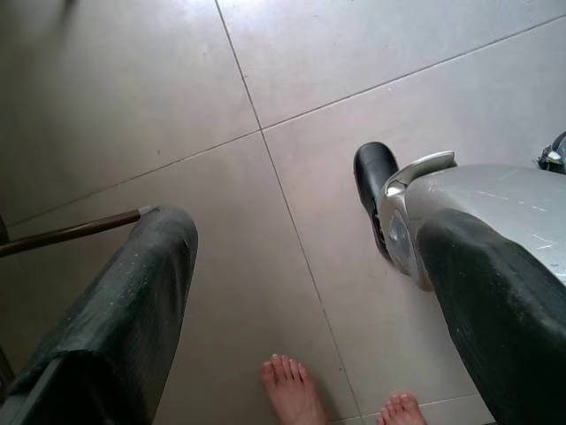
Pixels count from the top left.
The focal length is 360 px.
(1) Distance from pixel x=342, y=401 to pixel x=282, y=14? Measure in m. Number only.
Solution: 0.727
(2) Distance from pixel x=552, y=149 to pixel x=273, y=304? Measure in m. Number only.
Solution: 0.539
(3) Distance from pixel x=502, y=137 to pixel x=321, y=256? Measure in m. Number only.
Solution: 0.361
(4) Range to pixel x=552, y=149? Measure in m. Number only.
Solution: 0.562
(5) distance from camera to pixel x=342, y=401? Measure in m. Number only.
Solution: 0.715
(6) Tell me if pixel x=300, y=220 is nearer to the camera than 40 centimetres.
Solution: no
